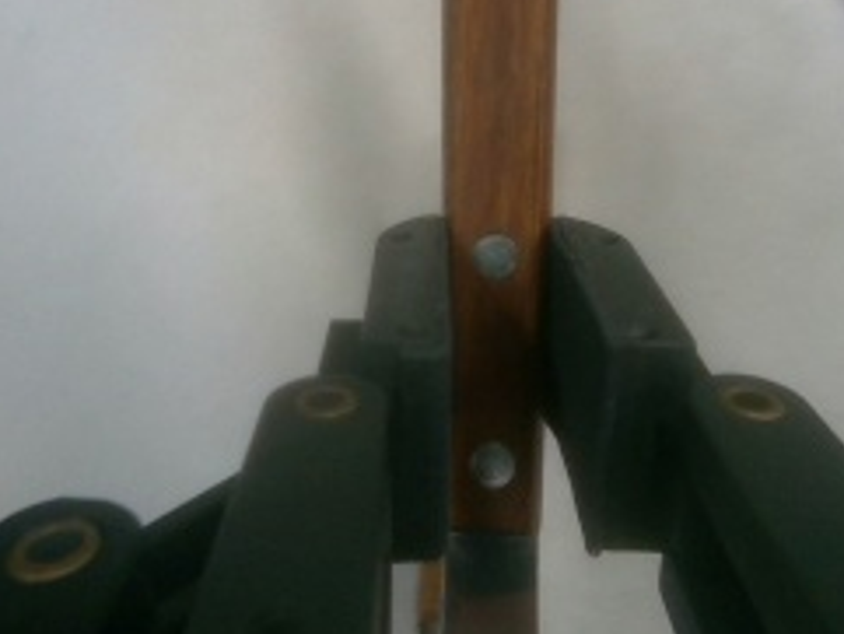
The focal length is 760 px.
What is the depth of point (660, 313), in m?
0.074
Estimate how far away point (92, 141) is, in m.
0.159
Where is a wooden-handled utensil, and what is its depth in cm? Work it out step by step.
Location: (499, 71)
Edges: (446, 226), (547, 229)
Apparent span = √((547 − 446)² + (229 − 226)²) = 101 px
Real span ≈ 1.2 cm
Depth = focal length × real span / apparent span = 760 × 1.2 / 101 = 9.0 cm
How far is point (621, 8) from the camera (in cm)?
17.6
